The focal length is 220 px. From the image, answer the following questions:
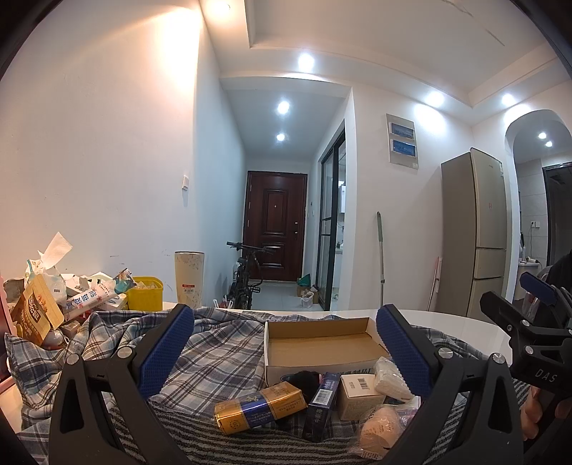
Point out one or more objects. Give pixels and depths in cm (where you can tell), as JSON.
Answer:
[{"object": "yellow tub", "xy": [144, 293], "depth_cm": 42.3}, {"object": "gold-and-blue pack", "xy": [259, 406], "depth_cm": 15.4}, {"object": "tall cream tumbler", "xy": [189, 279], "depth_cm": 51.3}, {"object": "wrapped tissue pack", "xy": [391, 379], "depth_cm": 19.8}, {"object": "bicycle", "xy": [247, 282]}, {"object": "beige carton", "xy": [357, 395], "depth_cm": 19.7}]

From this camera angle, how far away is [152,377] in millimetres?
61

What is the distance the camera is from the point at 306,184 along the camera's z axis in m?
4.33

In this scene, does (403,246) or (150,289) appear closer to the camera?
(150,289)

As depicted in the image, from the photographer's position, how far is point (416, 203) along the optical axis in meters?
1.67

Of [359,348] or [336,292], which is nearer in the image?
[359,348]

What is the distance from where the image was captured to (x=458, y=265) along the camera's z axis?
4.768ft

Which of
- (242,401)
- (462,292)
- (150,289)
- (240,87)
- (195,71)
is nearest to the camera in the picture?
(242,401)

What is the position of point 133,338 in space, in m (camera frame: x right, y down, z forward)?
(-0.244, 0.156, 0.266)

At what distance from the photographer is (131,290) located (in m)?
0.41

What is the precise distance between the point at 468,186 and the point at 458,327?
4.994 feet

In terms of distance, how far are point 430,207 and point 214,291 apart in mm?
2364

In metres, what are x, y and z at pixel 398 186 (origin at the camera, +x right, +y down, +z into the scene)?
(0.965, -0.467, 1.659)

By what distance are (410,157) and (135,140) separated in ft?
6.68

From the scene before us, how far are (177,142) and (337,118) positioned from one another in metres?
1.83

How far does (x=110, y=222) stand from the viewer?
2.093 feet

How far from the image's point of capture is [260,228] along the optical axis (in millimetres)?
4319

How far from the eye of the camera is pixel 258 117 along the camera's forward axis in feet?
8.30
